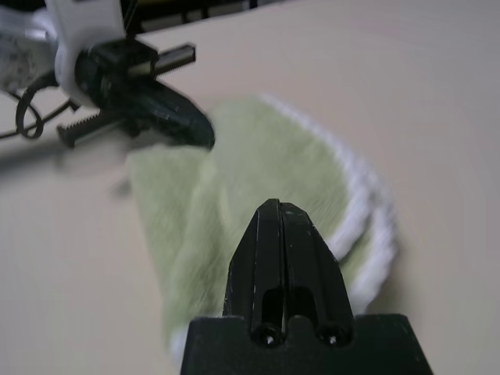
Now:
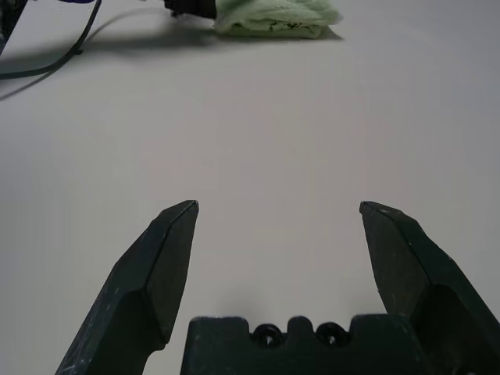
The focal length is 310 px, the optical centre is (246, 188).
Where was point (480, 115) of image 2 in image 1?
[464, 108]
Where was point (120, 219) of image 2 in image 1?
[51, 362]
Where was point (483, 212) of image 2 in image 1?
out of view
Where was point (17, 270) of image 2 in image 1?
out of view
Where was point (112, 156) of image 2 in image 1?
[42, 269]
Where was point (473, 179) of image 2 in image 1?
[481, 191]
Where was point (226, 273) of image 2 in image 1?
out of view
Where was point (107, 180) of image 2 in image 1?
[35, 306]
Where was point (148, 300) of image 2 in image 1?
on the gripper
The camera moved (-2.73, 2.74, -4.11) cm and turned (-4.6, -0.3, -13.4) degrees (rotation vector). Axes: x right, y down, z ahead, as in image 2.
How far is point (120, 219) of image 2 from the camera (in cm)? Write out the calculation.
Same point in image 1: (51, 362)
Lens distortion: small
Without the rotation = (51, 362) rotated by (4.6, 0.3, 13.4) degrees = (29, 283)
Disparity in x = 29 - 120 = -91 px
Pixels from centre = 29 - 246 = -217 px
Depth = (focal length * move right - pixels from centre * move ahead) / disparity = (310 * (-2.73) - (-217) * (-4.11)) / (-91) = (-846.3 - 891.87) / (-91) = -1738.17 / (-91) = 19.1 cm
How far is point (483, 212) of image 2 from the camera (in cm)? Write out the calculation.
Same point in image 1: out of view, so can't triangulate
Depth by eye: about 21.0 cm
